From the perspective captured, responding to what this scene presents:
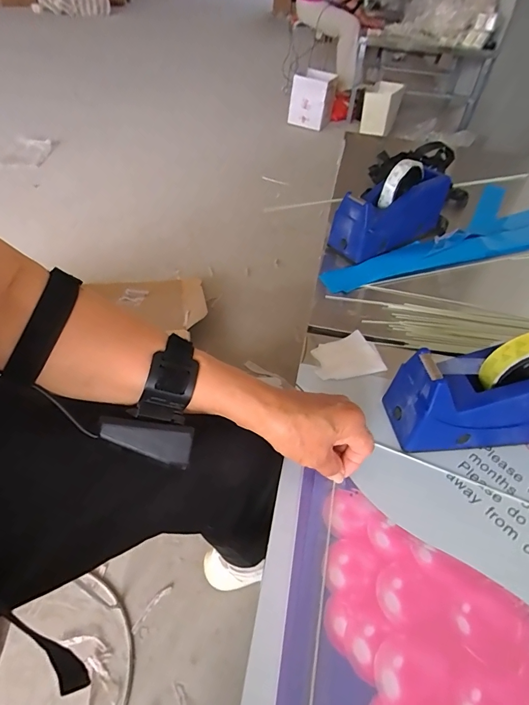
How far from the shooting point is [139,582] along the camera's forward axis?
702 millimetres

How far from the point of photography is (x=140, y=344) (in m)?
0.289

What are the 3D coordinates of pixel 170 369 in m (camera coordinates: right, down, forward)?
(-0.070, 0.013, 0.290)

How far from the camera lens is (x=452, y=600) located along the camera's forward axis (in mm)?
310

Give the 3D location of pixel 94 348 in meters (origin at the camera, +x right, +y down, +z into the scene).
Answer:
(-0.118, -0.003, 0.273)

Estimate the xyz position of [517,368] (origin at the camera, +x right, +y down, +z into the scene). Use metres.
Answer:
(0.229, 0.014, 0.355)

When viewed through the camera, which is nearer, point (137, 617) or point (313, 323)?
point (313, 323)

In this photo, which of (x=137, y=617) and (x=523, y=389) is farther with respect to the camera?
(x=137, y=617)

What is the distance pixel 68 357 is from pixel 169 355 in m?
0.069

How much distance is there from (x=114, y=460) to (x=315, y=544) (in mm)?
184

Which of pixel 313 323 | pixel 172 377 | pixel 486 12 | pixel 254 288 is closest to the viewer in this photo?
pixel 172 377

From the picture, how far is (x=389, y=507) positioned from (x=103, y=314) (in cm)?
29.7

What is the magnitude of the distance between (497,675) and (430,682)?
4.9 centimetres

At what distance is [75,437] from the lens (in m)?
0.327

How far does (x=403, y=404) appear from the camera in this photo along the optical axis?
39.6cm

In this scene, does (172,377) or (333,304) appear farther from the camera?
(333,304)

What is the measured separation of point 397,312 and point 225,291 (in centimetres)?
82.3

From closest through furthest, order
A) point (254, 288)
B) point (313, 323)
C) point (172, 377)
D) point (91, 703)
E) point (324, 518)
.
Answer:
point (172, 377), point (324, 518), point (313, 323), point (91, 703), point (254, 288)

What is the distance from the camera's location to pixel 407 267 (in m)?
0.617

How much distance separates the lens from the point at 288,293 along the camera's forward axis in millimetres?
1262

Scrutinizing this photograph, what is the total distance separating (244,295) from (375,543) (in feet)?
3.318

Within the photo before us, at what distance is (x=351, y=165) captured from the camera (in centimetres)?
120.0

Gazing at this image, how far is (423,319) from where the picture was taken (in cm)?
53.5
